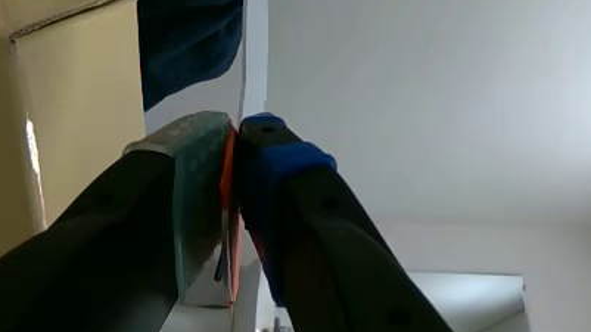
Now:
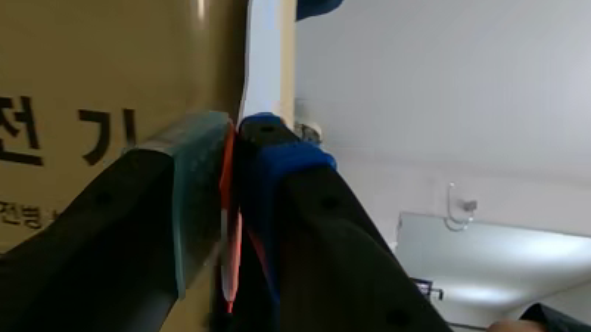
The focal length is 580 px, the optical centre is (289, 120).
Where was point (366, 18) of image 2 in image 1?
[267, 79]
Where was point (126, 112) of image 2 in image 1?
out of view
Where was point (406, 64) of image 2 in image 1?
[309, 121]
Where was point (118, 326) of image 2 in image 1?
on the gripper
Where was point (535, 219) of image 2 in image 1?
[446, 262]
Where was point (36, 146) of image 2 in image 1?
out of view
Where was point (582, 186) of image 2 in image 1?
[486, 227]
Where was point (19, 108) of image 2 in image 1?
out of view
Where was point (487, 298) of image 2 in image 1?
out of view
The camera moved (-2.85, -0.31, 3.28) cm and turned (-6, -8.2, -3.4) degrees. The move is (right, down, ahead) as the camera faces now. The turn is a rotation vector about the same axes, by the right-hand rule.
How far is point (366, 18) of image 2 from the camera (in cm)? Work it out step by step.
Same point in image 1: (267, 79)
Lens distortion: small
Corrected for the turn = (267, 79) rotated by (6, 8.2, 3.4) degrees = (355, 18)
Disparity in x = 355 - 366 = -11 px
Pixels from centre = 355 - 289 = 66 px
Depth = (focal length · move right - pixels from centre · move ahead) / disparity = (580 · (-2.85) - 66 · 3.28) / (-11) = (-1653 - 216.48) / (-11) = -1869.48 / (-11) = 170.0 cm
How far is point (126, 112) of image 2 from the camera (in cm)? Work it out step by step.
Same point in image 1: out of view, so can't triangulate
Depth ≈ 14.0 cm
